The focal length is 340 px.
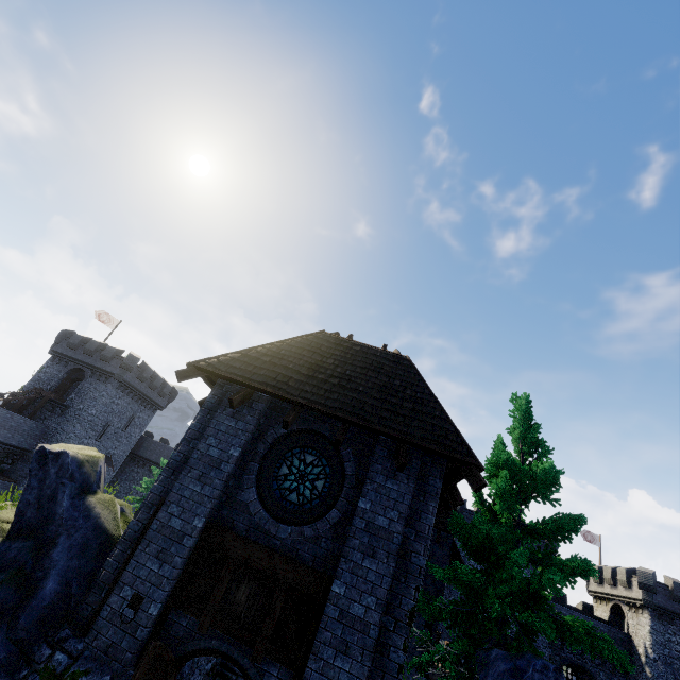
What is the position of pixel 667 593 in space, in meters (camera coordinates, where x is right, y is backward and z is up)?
(33.98, -35.25, -26.27)

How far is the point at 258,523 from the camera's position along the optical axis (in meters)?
7.15

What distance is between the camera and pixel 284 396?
7.93 metres

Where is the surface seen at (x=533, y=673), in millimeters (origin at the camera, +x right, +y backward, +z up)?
(3458, -6062, -5939)

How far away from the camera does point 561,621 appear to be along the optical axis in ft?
26.1

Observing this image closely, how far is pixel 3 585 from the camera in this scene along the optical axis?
5.84 meters

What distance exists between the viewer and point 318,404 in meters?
7.95

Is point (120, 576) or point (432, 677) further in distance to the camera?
point (432, 677)

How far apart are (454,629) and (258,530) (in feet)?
17.5

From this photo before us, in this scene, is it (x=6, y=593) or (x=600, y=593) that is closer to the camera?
(x=6, y=593)

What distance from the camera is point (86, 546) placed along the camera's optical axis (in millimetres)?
7031

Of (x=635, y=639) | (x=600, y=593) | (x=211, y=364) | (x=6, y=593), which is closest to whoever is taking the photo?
(x=6, y=593)

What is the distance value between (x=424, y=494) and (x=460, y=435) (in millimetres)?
1548

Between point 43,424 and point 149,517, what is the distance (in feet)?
131

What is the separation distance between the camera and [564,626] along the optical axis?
779 cm

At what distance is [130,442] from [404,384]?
4651cm

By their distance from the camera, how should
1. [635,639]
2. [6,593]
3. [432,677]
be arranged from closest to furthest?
[6,593], [432,677], [635,639]

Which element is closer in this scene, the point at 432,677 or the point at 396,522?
the point at 396,522

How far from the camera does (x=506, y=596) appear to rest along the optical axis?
766 cm

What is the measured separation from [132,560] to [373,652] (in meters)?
4.80

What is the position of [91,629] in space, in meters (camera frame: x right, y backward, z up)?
(-4.45, -6.10, -5.19)

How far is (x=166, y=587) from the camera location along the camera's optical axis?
20.9 feet

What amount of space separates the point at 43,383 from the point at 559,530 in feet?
164
